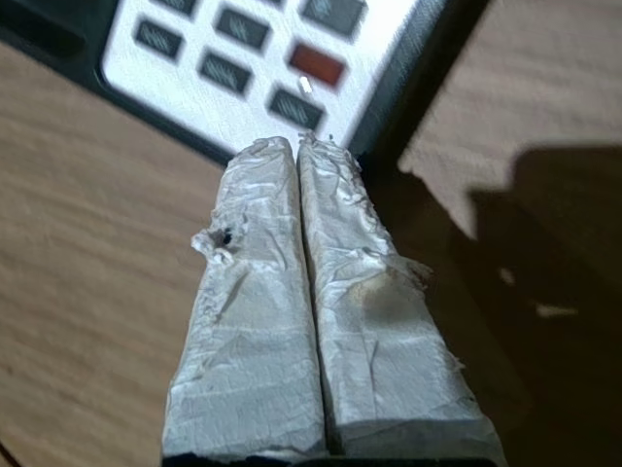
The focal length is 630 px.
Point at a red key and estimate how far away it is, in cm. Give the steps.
Position in the image: (315, 64)
Opposite edges: (293, 52), (341, 76)
Apparent size = sqrt((341 - 293)**2 + (76 - 52)**2) = 54 px
Actual size ~ 1.3 cm
Depth = focal length * actual size / apparent size = 630 * 1.3 / 54 = 15.2 cm
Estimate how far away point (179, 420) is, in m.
0.073
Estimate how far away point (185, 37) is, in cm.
16.4
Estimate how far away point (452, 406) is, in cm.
7.3
